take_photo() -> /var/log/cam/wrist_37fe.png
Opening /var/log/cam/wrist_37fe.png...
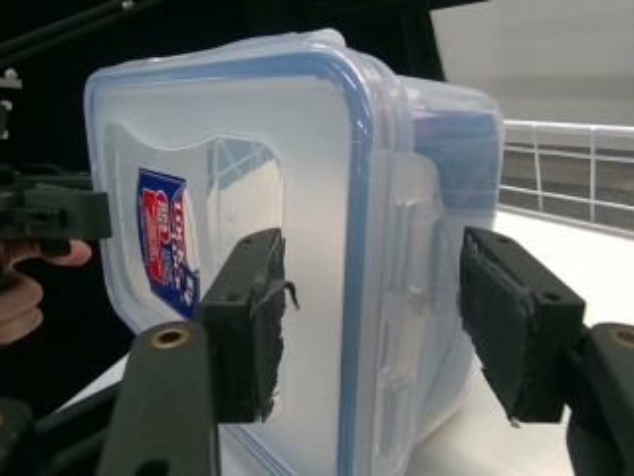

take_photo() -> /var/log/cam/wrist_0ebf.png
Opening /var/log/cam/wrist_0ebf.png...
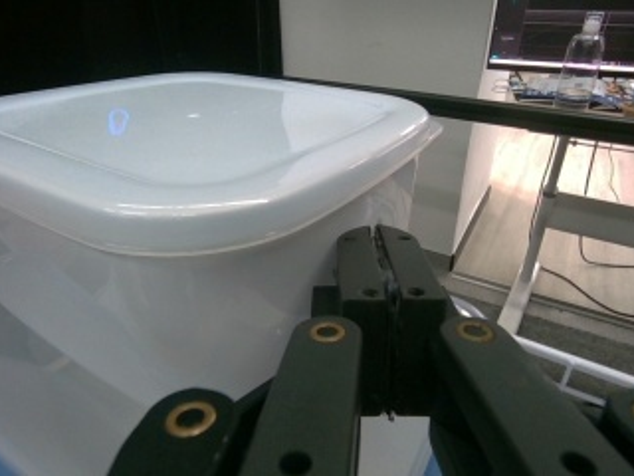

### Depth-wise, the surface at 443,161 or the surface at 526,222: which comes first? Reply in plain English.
The surface at 443,161 is closer to the camera.

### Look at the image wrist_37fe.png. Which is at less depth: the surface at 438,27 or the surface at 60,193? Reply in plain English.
Closer: the surface at 60,193

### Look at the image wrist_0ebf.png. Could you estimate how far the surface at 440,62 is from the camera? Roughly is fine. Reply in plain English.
Looks like 1365 mm.

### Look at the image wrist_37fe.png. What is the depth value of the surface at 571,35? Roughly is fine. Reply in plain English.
Its depth is about 1313 mm.

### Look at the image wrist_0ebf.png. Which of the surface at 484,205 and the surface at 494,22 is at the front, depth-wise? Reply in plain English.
The surface at 494,22 is closer to the camera.

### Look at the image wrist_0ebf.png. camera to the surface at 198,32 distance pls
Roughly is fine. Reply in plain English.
Roughly 1385 mm.

